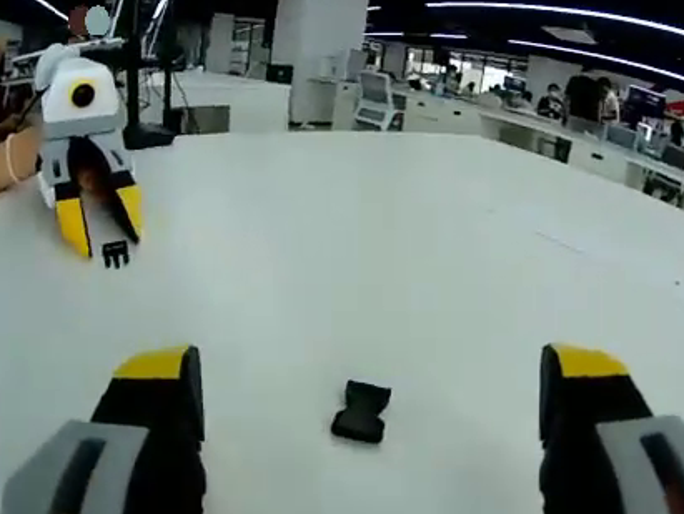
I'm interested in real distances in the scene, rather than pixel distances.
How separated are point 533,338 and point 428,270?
93 mm

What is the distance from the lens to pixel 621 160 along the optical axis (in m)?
1.616

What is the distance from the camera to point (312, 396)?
5.93 inches

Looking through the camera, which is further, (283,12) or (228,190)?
(283,12)

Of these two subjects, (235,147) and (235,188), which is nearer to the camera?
(235,188)

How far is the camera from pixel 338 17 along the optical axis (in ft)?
13.212

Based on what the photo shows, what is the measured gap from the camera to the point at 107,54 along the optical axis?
1.768 feet

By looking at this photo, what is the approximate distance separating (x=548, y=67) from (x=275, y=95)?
408.7 cm

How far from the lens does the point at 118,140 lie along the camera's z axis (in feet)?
0.883

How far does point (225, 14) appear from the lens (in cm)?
435.3

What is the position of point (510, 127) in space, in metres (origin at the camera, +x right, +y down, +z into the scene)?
(1.369, -1.031, 2.479)

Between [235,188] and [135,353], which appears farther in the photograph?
[235,188]

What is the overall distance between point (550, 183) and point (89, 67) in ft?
2.283

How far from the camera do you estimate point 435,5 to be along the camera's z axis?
4032 millimetres

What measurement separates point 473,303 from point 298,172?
0.291 metres

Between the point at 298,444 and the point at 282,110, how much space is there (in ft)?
6.999

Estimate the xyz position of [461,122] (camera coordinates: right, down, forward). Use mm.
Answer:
(949, -1058, 2519)

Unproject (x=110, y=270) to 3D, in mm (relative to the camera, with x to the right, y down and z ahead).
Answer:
(-159, 16, 203)

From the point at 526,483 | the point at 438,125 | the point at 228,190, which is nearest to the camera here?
the point at 526,483

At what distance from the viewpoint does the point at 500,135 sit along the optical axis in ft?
8.306

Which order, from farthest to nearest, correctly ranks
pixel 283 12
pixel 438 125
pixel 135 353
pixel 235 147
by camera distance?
1. pixel 283 12
2. pixel 438 125
3. pixel 235 147
4. pixel 135 353

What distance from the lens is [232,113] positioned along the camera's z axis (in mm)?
1890

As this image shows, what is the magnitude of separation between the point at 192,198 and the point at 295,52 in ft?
15.485
